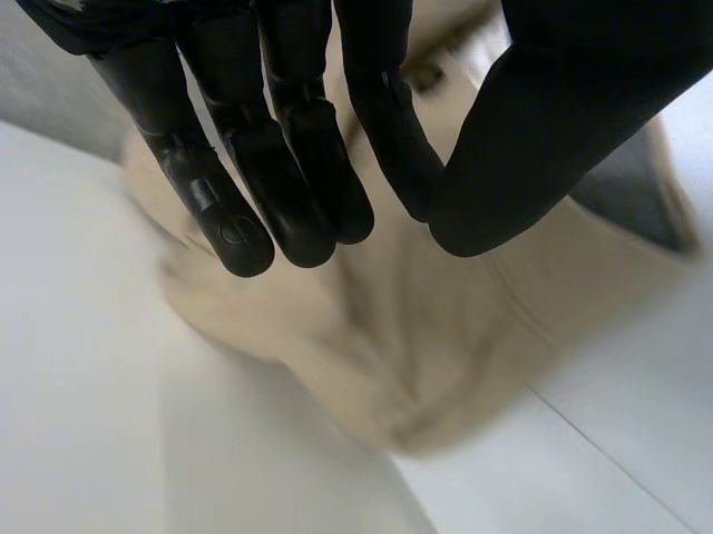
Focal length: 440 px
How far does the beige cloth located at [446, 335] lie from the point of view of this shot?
About 19.7 centimetres.
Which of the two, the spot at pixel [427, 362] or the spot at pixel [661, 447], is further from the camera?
The spot at pixel [427, 362].
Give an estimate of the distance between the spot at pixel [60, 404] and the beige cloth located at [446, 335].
About 15.2 centimetres.
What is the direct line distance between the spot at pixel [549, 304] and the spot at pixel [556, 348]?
About 1.7 centimetres.
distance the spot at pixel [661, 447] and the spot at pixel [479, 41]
About 19.7 centimetres.
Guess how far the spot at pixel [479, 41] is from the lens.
About 22.3 centimetres.
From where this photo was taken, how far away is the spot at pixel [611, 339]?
About 14.2 centimetres.
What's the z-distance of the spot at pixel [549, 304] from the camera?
About 16.2 centimetres.
